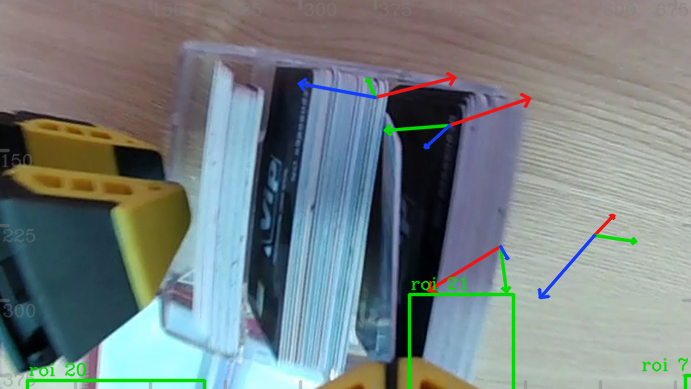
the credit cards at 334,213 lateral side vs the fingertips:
Left.
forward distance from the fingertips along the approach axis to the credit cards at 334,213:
49 millimetres.
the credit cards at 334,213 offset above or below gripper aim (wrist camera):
6 millimetres up.
